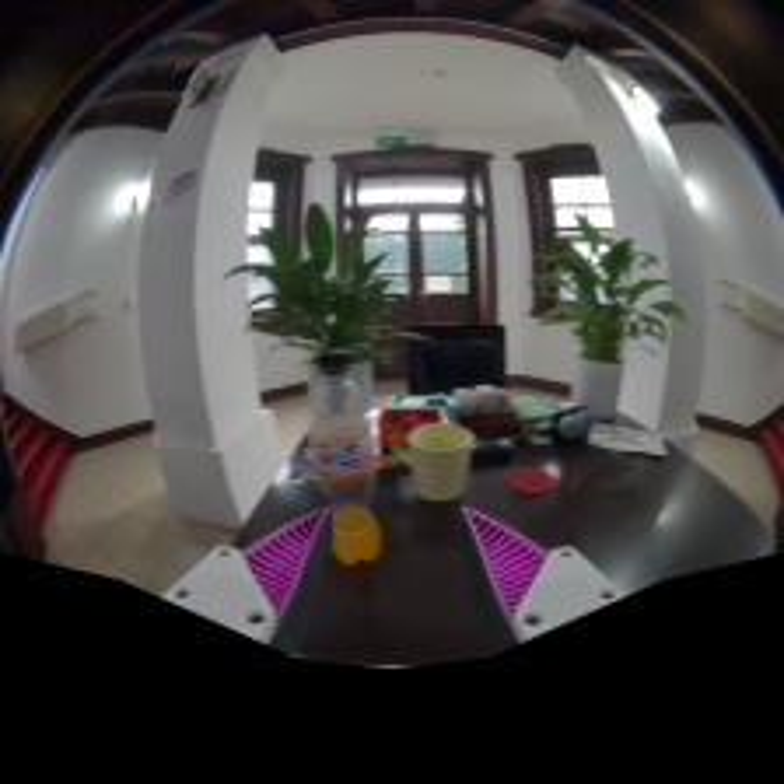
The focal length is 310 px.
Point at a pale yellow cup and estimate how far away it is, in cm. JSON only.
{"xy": [439, 460], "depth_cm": 41.4}
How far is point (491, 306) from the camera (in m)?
3.082
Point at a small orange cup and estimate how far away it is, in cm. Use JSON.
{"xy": [355, 537], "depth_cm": 32.6}
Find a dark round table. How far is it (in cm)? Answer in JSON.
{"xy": [596, 526], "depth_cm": 35.2}
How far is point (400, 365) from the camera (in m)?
3.775
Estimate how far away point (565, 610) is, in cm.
5.6
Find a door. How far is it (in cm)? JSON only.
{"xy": [428, 246], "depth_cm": 330.4}
